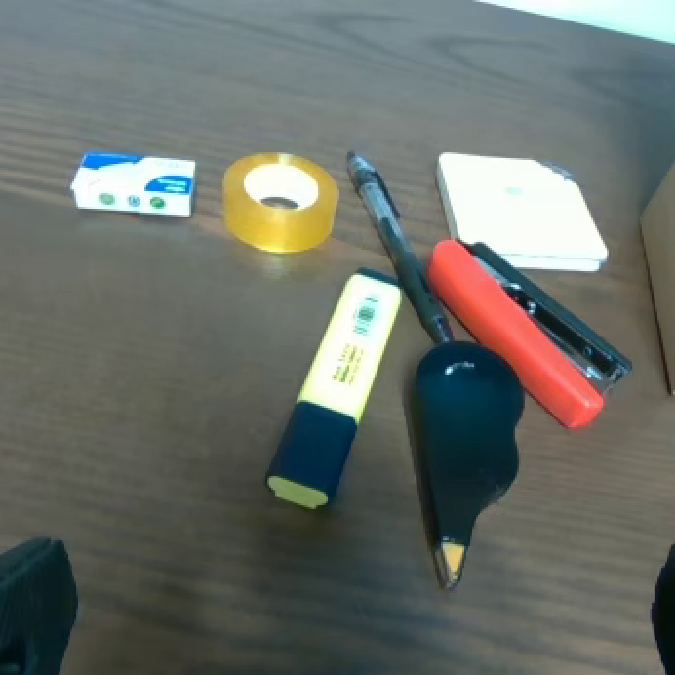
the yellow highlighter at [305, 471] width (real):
2.4 cm
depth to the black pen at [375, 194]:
32.9 cm
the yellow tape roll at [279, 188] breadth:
5.3 cm
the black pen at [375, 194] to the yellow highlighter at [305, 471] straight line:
16.9 cm
